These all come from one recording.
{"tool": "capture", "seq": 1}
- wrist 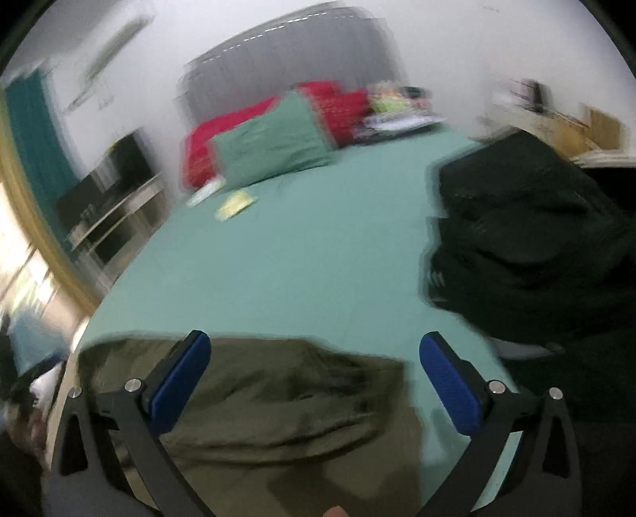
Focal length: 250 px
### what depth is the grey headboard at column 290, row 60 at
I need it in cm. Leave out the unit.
113.0

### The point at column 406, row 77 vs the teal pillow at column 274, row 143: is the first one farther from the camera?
Yes

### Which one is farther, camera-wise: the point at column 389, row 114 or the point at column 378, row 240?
point at column 389, row 114

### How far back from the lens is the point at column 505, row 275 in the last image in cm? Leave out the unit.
19.9

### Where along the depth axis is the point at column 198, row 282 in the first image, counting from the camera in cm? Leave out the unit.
54.3

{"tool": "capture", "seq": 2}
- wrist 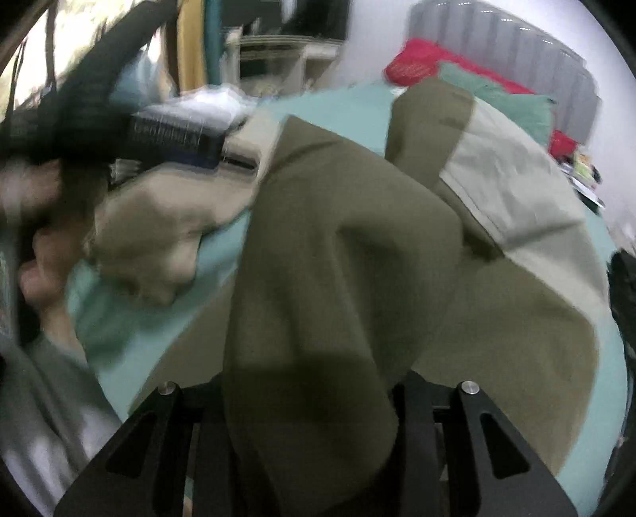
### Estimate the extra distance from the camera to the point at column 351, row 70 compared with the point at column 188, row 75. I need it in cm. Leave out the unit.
51.2

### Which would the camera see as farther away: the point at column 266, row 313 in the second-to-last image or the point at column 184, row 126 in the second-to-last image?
point at column 184, row 126 in the second-to-last image

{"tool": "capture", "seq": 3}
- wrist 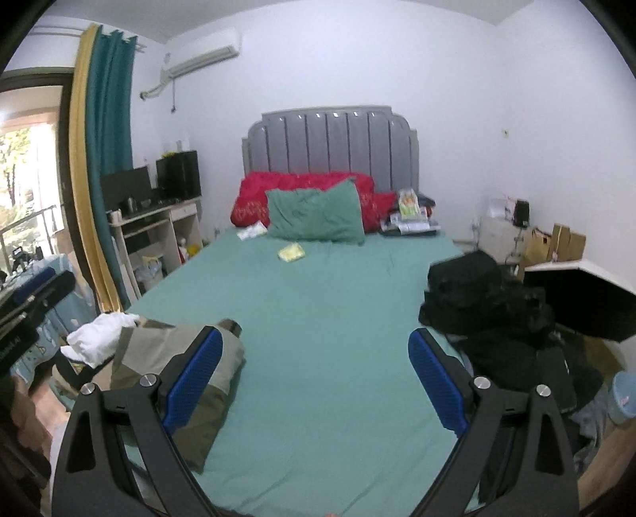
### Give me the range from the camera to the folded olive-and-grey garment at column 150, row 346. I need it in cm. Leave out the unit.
47.3

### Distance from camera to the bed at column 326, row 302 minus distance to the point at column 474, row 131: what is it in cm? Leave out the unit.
-78.0

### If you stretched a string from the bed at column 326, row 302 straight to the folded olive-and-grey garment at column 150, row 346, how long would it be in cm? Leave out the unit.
55.9

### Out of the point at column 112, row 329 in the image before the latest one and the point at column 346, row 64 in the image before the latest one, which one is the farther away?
point at column 346, row 64 in the image before the latest one

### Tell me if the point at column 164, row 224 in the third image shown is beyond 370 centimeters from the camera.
No

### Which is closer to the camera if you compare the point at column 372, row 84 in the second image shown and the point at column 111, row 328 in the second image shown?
point at column 111, row 328 in the second image shown

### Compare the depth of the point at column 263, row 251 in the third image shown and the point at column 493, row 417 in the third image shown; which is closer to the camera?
point at column 493, row 417 in the third image shown

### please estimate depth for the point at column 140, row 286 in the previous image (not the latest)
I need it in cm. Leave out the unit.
20.2

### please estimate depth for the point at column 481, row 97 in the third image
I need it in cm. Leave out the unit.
143.3

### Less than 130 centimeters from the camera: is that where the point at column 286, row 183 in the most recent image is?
No

